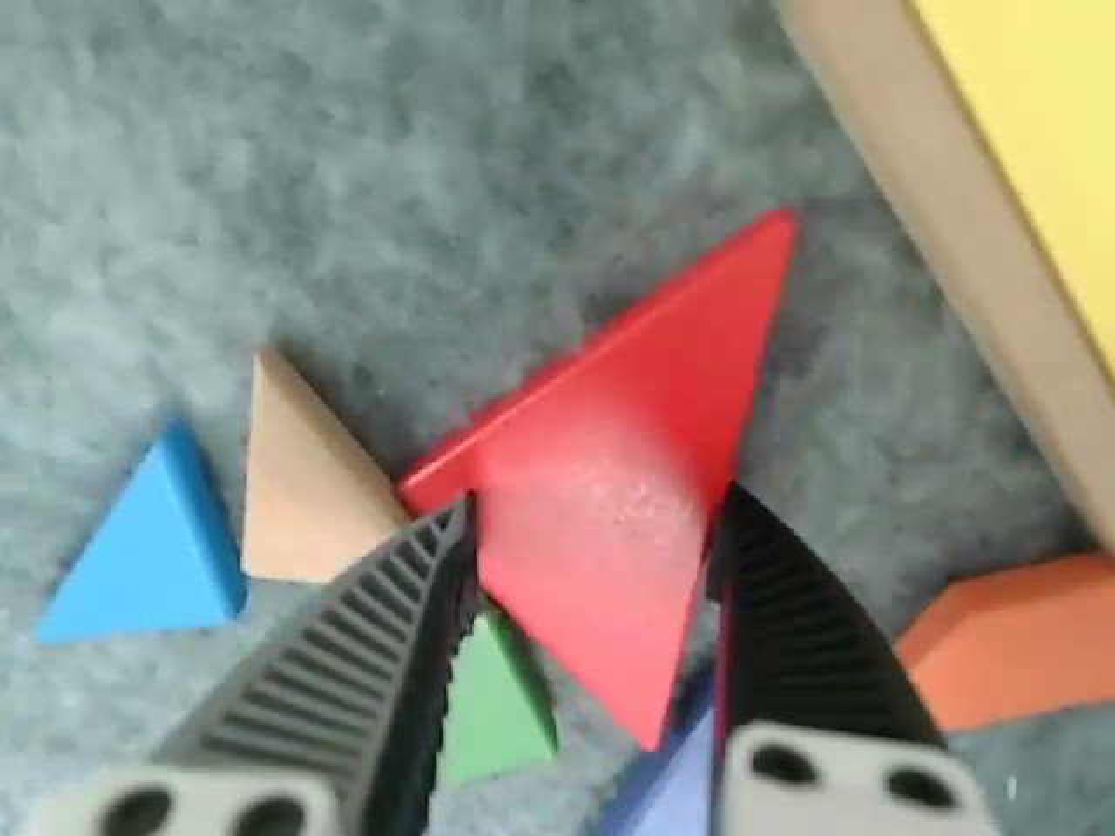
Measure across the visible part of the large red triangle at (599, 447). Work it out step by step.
Actual size ≈ 3.9 cm
Opposite edges: (473, 413), (728, 483)
Apparent size = sqrt((728 - 473)^2 + (483 - 413)^2) = 264 px
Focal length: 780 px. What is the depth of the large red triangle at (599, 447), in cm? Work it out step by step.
Depth = focal length * actual size / apparent size = 780 * 3.9 / 264 = 11.5 cm
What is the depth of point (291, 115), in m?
0.10
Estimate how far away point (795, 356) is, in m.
0.11
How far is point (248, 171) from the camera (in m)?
0.10
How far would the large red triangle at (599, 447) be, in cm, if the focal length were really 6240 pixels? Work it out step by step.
Depth = focal length * actual size / apparent size = 6240 * 3.9 / 264 = 92.2 cm
